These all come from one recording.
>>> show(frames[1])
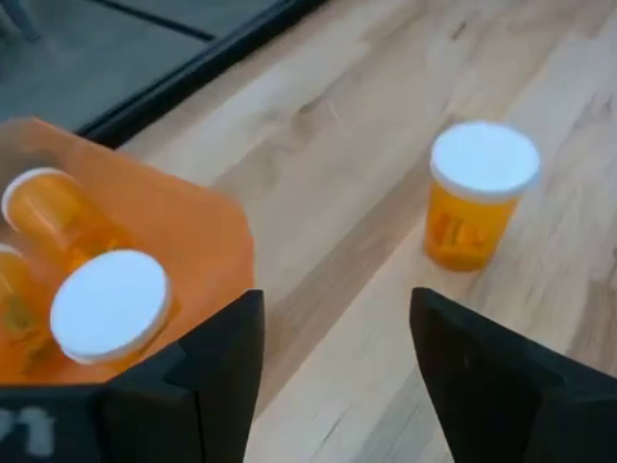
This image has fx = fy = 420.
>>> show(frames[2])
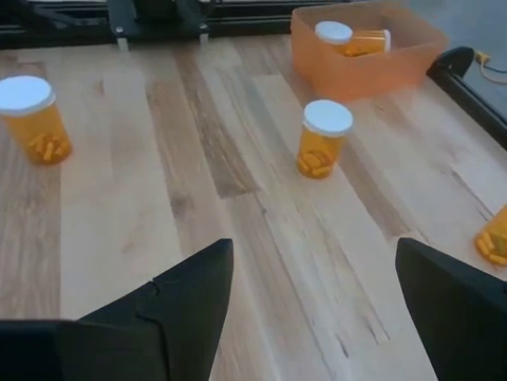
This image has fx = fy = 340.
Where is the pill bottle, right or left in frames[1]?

Right.

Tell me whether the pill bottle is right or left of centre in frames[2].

Left.

